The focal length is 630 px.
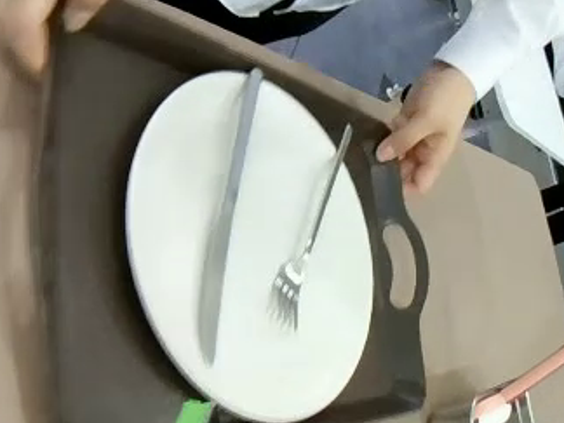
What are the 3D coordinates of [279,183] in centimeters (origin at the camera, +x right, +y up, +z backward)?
(-0.2, 2.2, -50.8)

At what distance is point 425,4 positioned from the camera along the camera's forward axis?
3312 millimetres

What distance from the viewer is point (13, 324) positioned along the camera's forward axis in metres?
0.318

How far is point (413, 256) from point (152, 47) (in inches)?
14.74

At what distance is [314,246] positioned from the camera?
20.26 inches

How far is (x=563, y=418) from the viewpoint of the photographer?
95.1 cm

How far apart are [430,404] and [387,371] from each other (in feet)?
0.308

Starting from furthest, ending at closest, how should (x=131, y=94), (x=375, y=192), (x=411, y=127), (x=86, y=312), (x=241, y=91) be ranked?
1. (x=375, y=192)
2. (x=411, y=127)
3. (x=241, y=91)
4. (x=131, y=94)
5. (x=86, y=312)

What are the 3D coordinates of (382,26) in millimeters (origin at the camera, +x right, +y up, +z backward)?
(437, 845, -2780)

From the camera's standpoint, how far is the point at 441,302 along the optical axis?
71.2 centimetres

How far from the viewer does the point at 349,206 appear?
1.893 feet

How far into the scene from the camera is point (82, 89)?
1.310 ft

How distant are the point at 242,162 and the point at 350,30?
7.182 feet

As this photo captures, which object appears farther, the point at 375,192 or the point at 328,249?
the point at 375,192

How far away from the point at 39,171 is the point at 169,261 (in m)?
0.103

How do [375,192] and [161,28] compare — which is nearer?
[161,28]

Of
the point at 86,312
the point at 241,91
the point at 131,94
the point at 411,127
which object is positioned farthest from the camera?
the point at 411,127

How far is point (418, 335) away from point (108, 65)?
410 mm

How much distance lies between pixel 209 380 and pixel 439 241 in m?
0.433

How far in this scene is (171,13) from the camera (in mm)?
481

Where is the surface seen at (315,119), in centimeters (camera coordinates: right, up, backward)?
(3.1, 8.7, -59.1)

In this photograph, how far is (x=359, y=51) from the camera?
2546mm

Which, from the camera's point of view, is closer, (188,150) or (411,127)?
(188,150)
